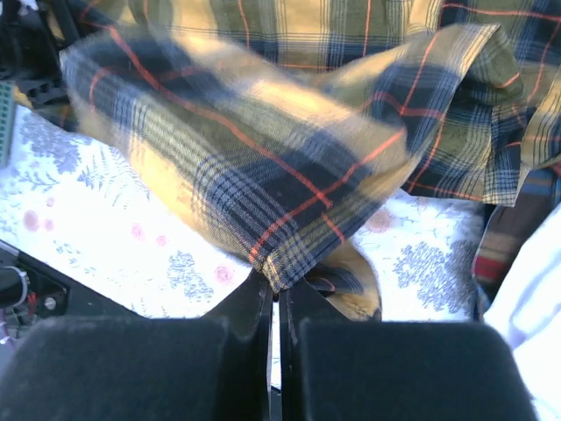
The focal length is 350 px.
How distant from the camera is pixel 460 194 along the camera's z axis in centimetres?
28.1

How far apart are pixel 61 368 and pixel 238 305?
5.7cm

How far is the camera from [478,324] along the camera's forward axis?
0.034 meters

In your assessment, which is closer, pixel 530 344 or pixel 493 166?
pixel 530 344

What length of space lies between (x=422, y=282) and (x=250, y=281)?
0.316 meters

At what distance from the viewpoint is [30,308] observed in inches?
21.80

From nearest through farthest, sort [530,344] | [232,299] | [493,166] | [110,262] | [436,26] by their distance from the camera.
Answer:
[232,299], [530,344], [493,166], [436,26], [110,262]

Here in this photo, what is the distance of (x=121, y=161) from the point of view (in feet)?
1.615

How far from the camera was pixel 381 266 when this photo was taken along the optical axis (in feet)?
1.264

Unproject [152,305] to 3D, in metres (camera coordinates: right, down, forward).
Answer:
(-0.181, 0.129, 0.487)

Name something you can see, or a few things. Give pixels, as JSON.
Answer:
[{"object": "plaid shirt", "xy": [262, 167]}]

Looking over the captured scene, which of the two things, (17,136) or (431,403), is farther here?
(17,136)

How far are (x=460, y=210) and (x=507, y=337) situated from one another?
14.5 cm

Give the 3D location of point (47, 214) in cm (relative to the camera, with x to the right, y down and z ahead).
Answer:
(-37.2, 0.0, 54.3)

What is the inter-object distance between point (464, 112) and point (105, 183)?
466 mm

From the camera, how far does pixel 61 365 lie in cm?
3.1

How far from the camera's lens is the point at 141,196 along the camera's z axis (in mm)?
484

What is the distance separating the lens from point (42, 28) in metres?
0.378
